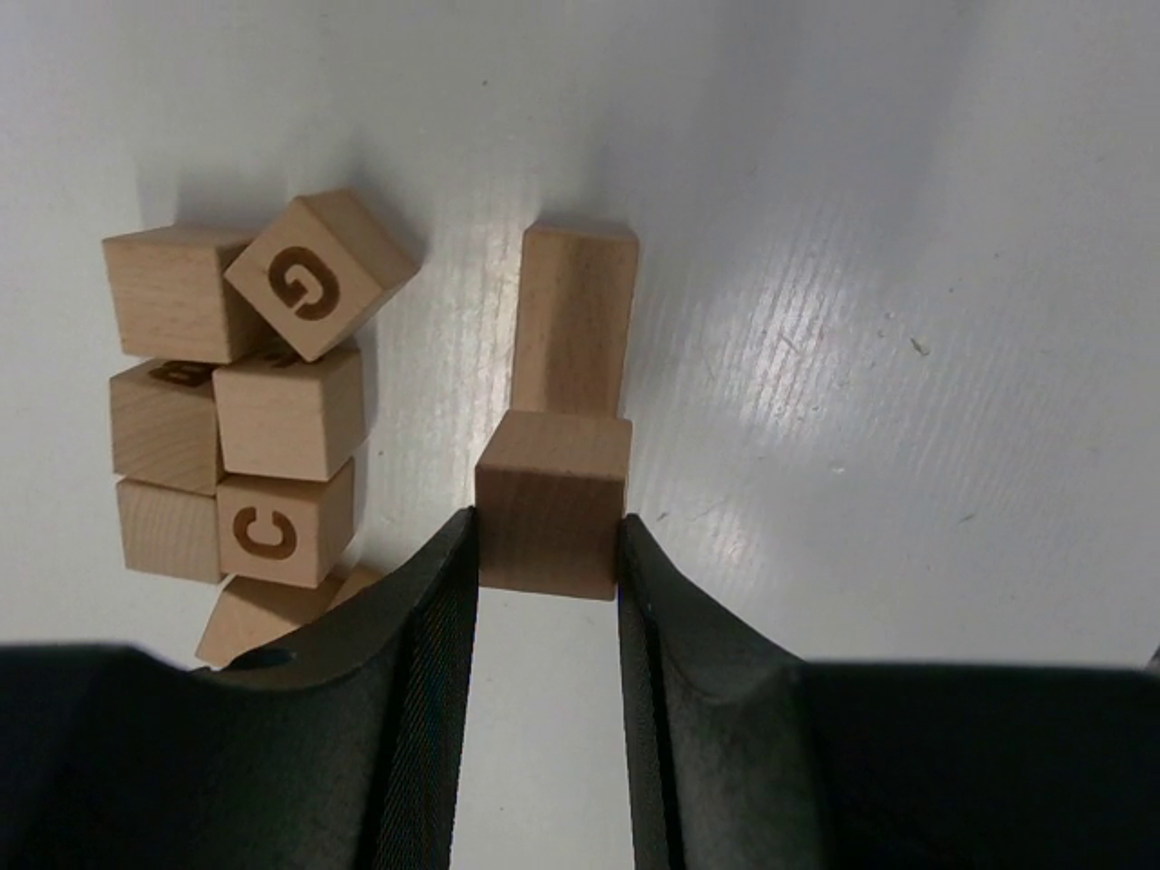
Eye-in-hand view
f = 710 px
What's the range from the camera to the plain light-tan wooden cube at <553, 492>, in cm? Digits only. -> 13.8
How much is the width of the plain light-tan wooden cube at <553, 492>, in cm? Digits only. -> 2.9
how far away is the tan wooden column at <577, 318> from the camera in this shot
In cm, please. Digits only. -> 18.6
